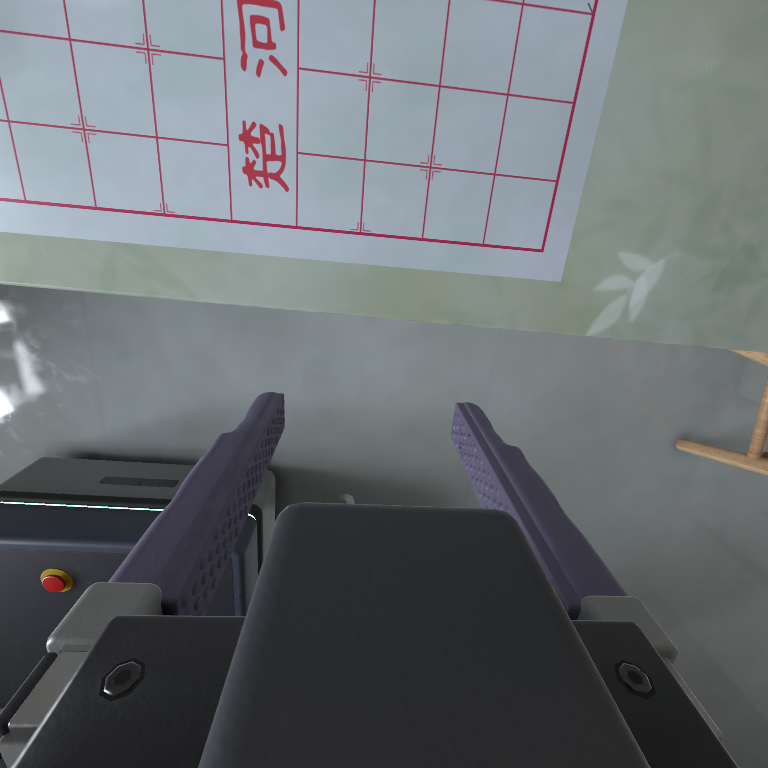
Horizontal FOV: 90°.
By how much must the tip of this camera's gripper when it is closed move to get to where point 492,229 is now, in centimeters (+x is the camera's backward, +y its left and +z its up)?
(-12.5, -9.0, 13.3)

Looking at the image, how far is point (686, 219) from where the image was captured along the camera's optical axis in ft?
0.977

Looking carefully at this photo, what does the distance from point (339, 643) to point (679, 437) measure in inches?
42.73

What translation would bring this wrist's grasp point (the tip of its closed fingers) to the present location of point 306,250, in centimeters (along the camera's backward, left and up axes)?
(-12.4, 5.3, 11.6)

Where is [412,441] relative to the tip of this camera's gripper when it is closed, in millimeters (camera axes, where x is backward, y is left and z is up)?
(-674, -69, -114)

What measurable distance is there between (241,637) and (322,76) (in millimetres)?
320

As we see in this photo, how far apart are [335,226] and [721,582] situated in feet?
4.543

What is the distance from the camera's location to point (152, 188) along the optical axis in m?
0.273

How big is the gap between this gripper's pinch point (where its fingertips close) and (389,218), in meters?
0.183

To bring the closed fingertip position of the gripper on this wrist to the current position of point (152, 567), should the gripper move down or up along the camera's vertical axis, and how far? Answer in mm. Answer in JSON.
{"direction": "down", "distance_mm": 22}

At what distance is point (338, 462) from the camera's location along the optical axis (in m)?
0.851

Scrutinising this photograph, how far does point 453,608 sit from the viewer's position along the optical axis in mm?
36

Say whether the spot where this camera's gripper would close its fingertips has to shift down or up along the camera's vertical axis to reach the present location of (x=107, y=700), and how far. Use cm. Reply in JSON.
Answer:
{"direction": "down", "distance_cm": 2.4}

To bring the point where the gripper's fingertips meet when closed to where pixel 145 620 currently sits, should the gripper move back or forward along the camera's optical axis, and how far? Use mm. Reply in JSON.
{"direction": "back", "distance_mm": 113}

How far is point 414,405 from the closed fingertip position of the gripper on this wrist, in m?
0.649

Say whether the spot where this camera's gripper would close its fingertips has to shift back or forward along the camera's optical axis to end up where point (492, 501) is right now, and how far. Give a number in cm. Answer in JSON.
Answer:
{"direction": "back", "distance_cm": 5.3}

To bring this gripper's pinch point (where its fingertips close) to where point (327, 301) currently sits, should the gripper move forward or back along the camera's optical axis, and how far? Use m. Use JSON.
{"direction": "forward", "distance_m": 0.139}

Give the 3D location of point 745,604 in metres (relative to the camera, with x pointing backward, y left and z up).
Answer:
(-1.071, -1.020, -0.622)

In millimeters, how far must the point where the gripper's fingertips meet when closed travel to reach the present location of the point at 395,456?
702

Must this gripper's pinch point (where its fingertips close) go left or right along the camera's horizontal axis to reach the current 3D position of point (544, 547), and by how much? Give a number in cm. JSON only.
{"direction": "right", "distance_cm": 4.4}
